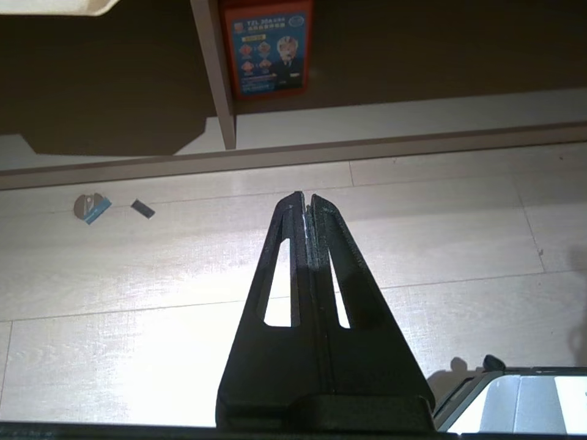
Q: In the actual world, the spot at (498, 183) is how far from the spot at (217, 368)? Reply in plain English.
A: The distance is about 60.8 cm.
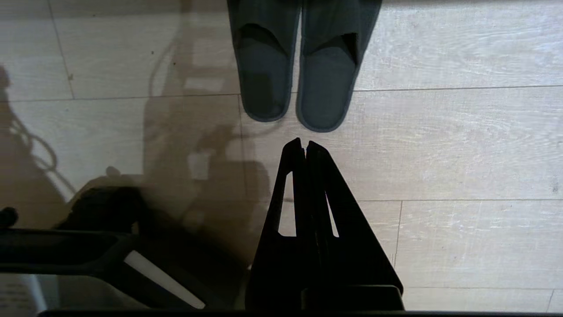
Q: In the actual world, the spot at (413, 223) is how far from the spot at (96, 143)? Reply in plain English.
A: The distance is about 59.5 cm.
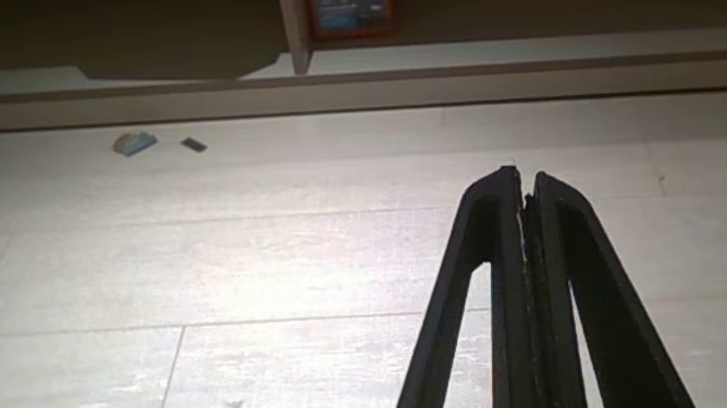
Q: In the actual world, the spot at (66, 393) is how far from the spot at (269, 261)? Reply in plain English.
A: The distance is about 28.9 cm.
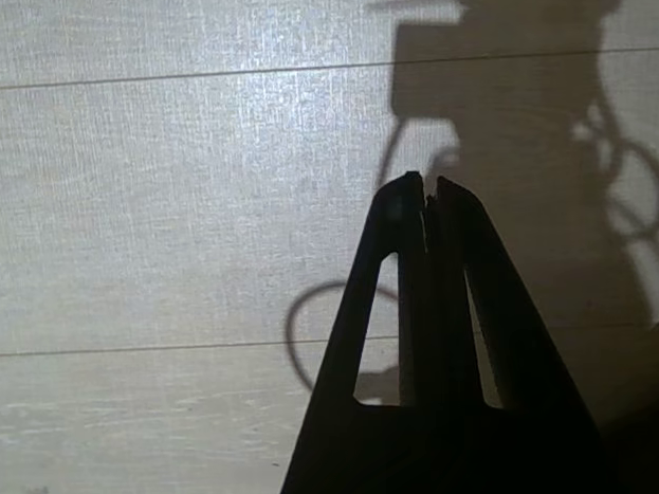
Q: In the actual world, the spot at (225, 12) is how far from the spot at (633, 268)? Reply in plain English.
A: The distance is about 32.8 cm.
